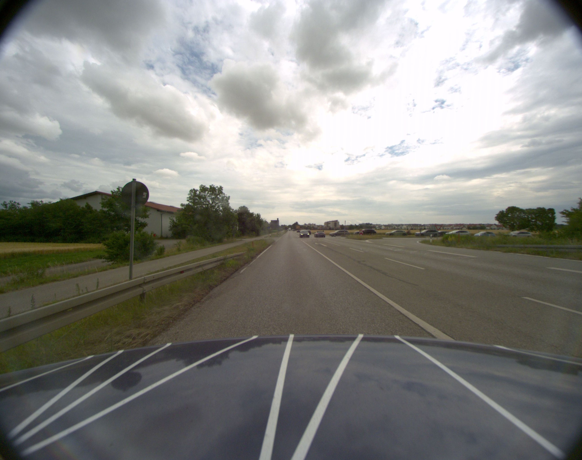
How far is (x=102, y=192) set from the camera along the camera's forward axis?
42.7 metres

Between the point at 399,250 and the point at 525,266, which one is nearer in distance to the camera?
the point at 525,266

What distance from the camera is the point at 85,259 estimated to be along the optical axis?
16.7 meters

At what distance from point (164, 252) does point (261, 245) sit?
25.4 feet

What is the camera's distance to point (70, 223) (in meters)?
30.0

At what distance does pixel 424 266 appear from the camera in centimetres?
853

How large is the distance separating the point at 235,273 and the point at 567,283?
33.3ft

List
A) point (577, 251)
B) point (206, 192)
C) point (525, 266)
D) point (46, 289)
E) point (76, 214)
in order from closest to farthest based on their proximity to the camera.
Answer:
point (46, 289)
point (525, 266)
point (577, 251)
point (206, 192)
point (76, 214)

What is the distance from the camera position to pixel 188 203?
27686mm

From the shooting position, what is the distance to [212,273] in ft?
23.7

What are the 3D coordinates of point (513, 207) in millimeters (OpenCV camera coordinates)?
(59552, -6640, 54953)

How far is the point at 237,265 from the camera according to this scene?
8.71 metres

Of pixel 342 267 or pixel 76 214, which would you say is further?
pixel 76 214

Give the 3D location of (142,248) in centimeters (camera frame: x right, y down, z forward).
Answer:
(-956, 106, 1301)

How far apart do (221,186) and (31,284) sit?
2473 centimetres

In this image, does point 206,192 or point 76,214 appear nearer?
point 206,192

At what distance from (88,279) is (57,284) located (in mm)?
852

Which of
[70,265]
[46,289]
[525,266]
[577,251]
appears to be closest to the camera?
[46,289]

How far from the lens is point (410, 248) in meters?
15.2

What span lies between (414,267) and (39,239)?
152 feet

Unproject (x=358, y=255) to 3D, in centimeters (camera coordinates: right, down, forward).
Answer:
(414, 141, 1266)

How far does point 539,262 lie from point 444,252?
156 inches

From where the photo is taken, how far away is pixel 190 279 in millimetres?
5414
